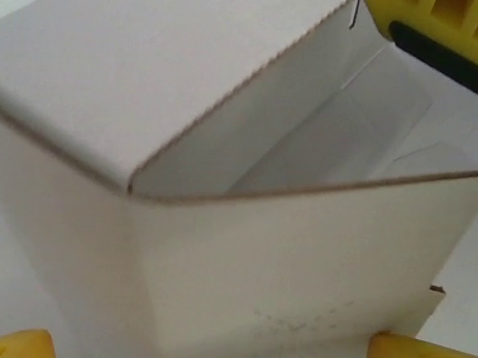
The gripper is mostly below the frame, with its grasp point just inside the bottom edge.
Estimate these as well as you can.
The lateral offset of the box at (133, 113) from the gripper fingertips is 1.1 cm to the left.
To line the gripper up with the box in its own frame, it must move 5.2 cm up.
